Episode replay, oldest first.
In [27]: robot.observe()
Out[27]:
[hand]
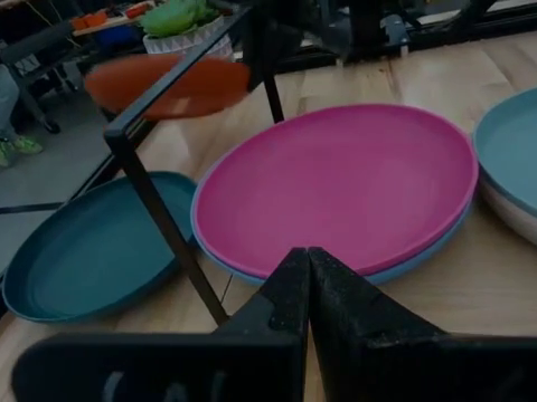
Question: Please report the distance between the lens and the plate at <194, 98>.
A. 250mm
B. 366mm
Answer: B. 366mm

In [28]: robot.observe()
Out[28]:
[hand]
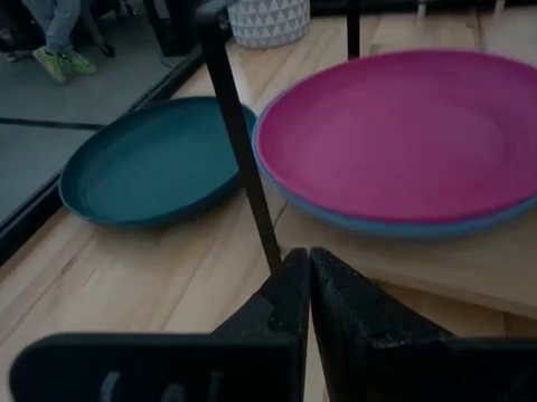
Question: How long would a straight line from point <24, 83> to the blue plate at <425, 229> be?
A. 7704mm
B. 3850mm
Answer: B. 3850mm

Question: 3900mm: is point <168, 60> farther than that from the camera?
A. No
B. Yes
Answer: A. No

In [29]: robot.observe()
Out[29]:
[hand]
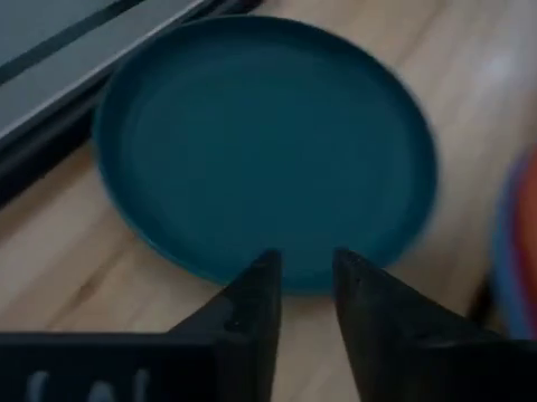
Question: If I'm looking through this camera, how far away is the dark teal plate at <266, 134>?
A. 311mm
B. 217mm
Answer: B. 217mm

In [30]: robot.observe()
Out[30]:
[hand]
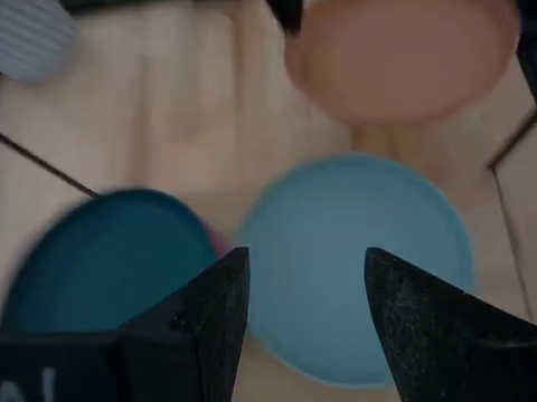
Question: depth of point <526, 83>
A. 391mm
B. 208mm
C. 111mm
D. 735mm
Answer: A. 391mm

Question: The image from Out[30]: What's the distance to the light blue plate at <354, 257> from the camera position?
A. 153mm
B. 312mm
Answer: B. 312mm

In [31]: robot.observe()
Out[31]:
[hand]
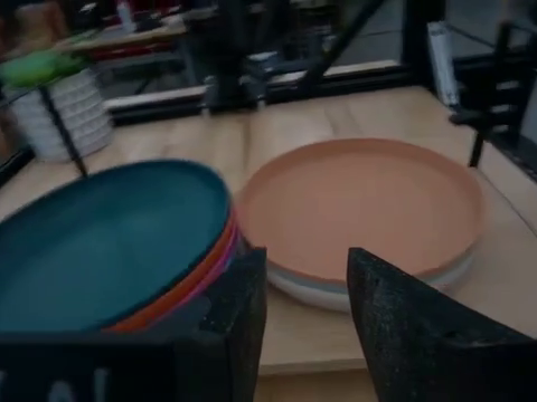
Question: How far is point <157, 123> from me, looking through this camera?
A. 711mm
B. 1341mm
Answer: A. 711mm

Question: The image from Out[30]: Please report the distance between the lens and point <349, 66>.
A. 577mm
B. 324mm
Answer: B. 324mm

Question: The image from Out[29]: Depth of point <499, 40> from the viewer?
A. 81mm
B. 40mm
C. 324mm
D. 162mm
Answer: C. 324mm

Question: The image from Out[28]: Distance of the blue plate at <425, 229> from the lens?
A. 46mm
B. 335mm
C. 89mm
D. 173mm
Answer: D. 173mm

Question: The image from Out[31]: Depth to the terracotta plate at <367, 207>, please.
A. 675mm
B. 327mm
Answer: B. 327mm

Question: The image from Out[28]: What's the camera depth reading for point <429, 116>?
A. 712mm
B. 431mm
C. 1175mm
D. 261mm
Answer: D. 261mm

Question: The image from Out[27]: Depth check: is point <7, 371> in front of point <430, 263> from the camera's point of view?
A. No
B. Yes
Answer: A. No

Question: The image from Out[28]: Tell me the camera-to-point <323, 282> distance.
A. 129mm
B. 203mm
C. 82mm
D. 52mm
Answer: C. 82mm

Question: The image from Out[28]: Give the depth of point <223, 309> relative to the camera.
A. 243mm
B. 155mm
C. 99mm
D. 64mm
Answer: A. 243mm

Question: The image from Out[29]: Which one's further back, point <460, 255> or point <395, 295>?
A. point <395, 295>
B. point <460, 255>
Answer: B. point <460, 255>

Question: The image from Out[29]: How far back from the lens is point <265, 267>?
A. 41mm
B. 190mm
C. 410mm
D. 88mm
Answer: D. 88mm

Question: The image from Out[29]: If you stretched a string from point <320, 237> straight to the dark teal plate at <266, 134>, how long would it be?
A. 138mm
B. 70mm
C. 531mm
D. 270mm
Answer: B. 70mm

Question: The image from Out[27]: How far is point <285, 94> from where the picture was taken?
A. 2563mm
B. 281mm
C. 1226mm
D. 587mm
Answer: D. 587mm

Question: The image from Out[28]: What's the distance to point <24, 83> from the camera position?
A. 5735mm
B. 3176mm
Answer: B. 3176mm

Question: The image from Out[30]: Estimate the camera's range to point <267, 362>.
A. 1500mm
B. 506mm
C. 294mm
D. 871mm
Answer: C. 294mm

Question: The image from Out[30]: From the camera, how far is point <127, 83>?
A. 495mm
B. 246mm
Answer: A. 495mm

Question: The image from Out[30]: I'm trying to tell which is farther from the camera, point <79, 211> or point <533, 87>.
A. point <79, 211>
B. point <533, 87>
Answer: B. point <533, 87>

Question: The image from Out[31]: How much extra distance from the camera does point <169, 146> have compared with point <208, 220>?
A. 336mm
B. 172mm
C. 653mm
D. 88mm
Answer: A. 336mm

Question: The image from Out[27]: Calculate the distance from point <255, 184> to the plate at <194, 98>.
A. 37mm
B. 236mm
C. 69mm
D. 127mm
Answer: D. 127mm

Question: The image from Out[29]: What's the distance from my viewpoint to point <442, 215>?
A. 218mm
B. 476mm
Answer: A. 218mm

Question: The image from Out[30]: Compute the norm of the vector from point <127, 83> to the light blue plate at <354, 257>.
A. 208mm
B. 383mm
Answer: B. 383mm

